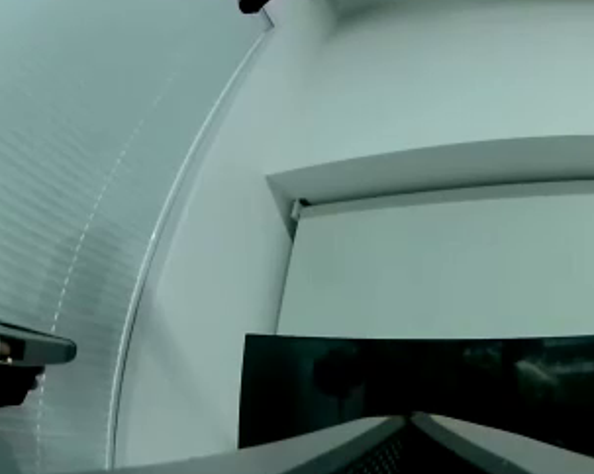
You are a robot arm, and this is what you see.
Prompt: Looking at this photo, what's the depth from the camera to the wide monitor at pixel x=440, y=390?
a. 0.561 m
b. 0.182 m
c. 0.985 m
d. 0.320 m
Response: d

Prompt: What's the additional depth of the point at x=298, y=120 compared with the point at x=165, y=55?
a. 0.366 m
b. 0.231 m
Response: a

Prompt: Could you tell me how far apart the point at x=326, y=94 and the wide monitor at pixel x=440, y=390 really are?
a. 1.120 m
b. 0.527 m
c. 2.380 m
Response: a

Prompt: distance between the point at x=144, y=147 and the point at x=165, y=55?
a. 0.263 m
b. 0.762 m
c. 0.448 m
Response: a

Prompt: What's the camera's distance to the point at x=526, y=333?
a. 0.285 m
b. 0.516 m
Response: b

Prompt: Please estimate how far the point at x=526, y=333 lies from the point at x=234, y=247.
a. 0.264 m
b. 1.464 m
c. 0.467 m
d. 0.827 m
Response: d

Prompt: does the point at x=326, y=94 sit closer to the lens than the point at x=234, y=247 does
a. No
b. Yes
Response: a

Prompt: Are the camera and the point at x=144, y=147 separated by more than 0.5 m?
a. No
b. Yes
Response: b

